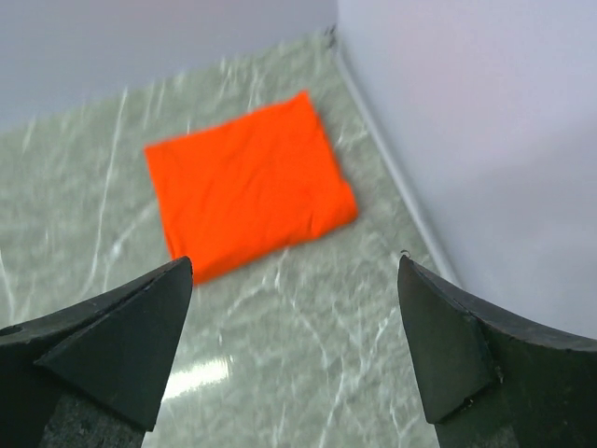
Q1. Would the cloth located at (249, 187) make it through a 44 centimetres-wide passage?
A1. yes

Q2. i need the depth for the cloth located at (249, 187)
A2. 456 millimetres

